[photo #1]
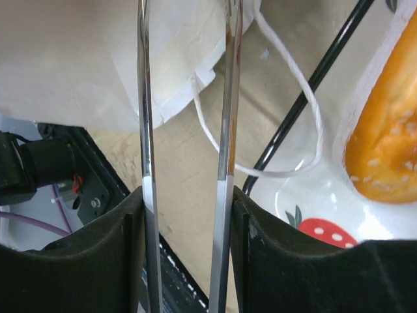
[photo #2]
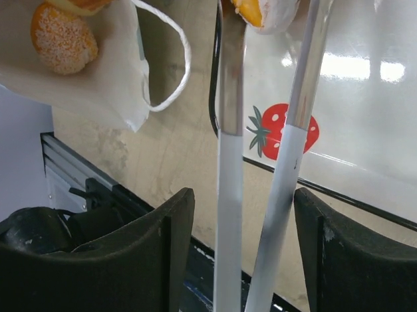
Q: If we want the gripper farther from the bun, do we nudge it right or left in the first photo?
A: left
